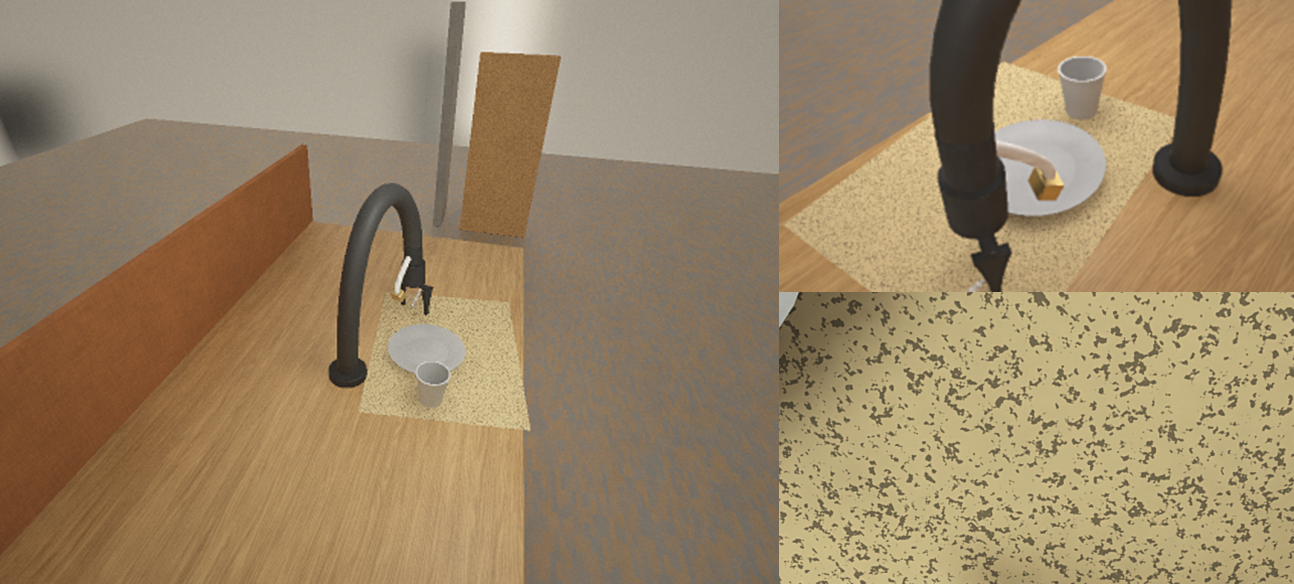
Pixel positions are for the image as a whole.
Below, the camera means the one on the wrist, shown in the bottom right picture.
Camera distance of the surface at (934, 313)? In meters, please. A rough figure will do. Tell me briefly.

The camera is separated from the surface at (934, 313) by 0.10m.

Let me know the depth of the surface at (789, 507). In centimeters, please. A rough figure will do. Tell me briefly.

The depth of the surface at (789, 507) is 12cm.

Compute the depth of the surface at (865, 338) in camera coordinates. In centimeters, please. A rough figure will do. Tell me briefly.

Relative to the camera, the surface at (865, 338) sits at a depth of 10cm.

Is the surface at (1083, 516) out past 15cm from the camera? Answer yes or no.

No

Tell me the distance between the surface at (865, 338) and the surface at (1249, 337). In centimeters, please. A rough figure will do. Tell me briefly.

The distance of the surface at (865, 338) from the surface at (1249, 337) is about 6cm.

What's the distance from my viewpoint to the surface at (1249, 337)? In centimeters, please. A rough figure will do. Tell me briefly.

The depth of the surface at (1249, 337) is 9cm.

